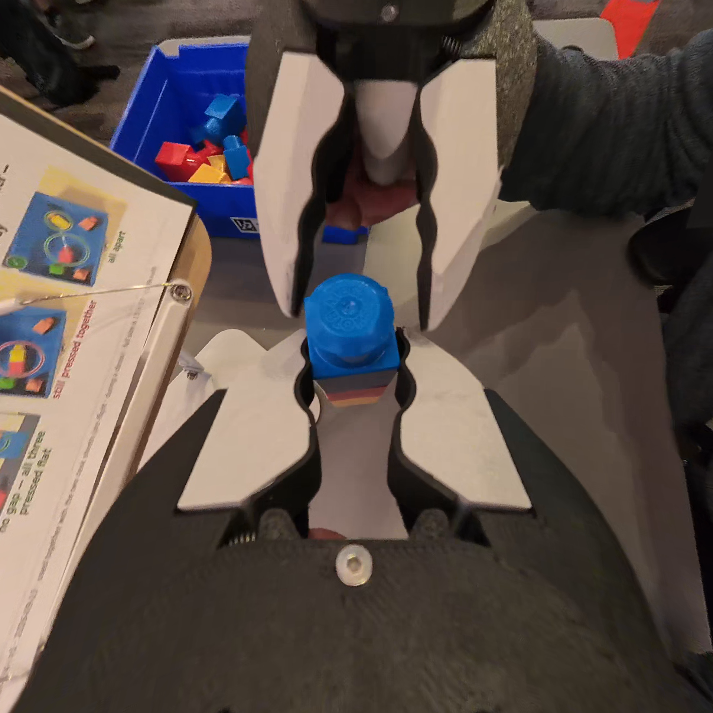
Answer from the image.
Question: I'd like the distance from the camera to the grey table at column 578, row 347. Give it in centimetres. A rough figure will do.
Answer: 33 centimeters.

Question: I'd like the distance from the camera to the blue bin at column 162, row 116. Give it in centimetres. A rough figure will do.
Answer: 39 centimeters.

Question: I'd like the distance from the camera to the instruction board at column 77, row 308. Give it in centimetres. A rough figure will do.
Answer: 17 centimeters.

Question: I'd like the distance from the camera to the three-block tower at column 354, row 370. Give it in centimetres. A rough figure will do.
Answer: 10 centimeters.

